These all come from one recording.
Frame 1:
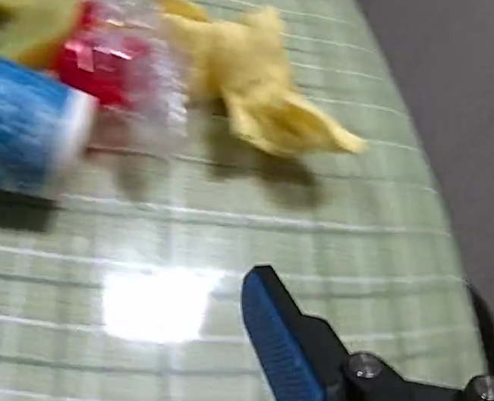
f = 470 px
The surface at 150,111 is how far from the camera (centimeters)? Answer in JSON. {"estimate_cm": 22.1}
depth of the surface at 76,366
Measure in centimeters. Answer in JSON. {"estimate_cm": 18.0}
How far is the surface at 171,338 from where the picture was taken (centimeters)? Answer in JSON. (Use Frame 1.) {"estimate_cm": 20.5}
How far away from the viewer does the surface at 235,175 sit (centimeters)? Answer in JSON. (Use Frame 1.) {"estimate_cm": 26.6}
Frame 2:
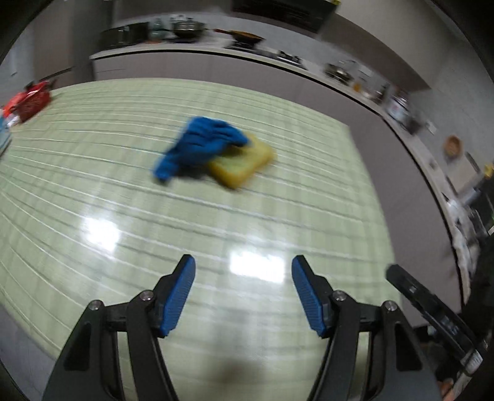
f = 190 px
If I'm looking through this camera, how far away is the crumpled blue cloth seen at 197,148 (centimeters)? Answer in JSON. {"estimate_cm": 20.9}
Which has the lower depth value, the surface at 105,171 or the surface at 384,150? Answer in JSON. {"estimate": "surface at 105,171"}
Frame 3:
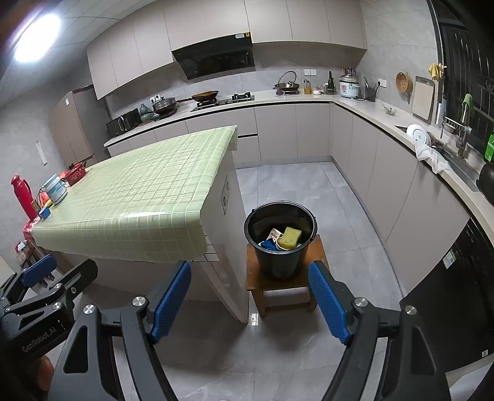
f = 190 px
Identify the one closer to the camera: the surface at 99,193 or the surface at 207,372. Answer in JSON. {"estimate": "surface at 99,193"}
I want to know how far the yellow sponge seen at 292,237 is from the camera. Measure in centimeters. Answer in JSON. {"estimate_cm": 69.3}
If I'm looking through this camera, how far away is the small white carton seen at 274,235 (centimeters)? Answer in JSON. {"estimate_cm": 73.6}
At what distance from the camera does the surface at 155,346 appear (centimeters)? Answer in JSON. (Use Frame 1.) {"estimate_cm": 20.0}
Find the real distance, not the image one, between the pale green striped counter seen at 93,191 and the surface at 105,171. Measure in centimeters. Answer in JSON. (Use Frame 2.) {"estimate_cm": 3.9}
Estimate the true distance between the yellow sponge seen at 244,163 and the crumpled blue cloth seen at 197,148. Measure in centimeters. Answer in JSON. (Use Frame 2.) {"estimate_cm": 7.0}
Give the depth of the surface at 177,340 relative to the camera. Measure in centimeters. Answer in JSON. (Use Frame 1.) {"estimate_cm": 20.6}
